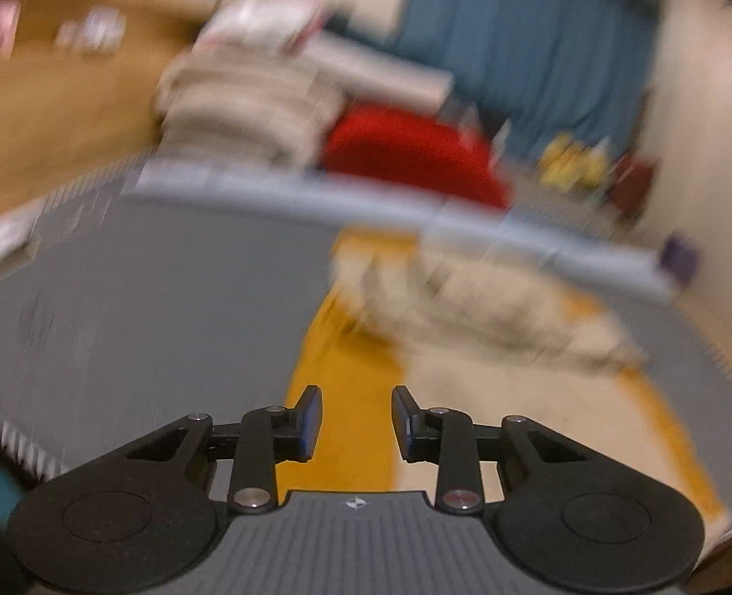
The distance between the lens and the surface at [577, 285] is 34 inches.
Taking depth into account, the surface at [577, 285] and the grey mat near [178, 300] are 38 inches apart.
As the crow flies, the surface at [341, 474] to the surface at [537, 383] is 13 inches.
